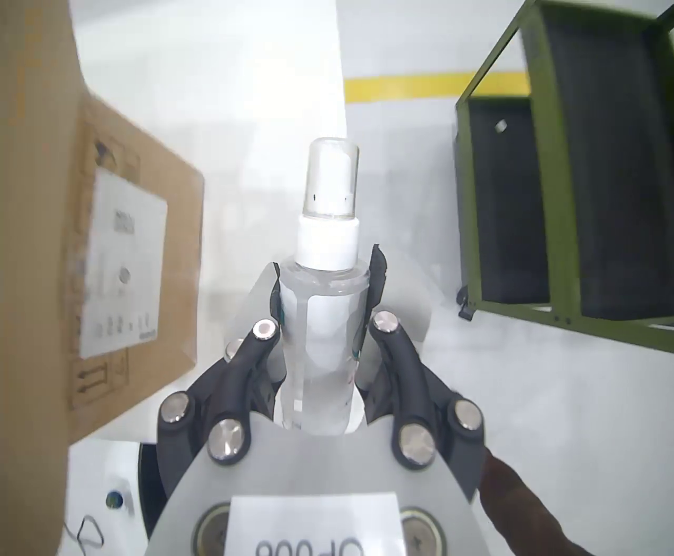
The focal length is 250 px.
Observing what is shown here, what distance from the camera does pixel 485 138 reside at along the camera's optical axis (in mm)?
766

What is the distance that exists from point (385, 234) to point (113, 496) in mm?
1030

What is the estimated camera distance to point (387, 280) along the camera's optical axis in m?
0.104

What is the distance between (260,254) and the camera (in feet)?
0.983

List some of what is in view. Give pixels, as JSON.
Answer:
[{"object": "clear spray bottle", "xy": [320, 337]}]

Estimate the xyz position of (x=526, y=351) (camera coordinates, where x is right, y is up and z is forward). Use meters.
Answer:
(0.698, -0.289, 0.851)

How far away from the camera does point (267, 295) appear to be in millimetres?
104

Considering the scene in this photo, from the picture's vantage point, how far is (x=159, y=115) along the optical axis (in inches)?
12.33

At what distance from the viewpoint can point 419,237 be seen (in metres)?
0.889

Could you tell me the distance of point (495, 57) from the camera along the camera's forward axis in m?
0.597

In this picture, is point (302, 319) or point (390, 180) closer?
point (302, 319)

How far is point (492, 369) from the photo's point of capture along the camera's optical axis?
848 millimetres

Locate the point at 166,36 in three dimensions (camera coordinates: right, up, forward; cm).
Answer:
(-22.3, 32.0, 31.8)

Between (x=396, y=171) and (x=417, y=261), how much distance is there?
341 millimetres

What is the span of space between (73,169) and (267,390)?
7.17 inches

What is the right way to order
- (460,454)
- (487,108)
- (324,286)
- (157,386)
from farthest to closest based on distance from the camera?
(487,108)
(157,386)
(324,286)
(460,454)

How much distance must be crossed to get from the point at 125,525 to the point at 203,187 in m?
0.847
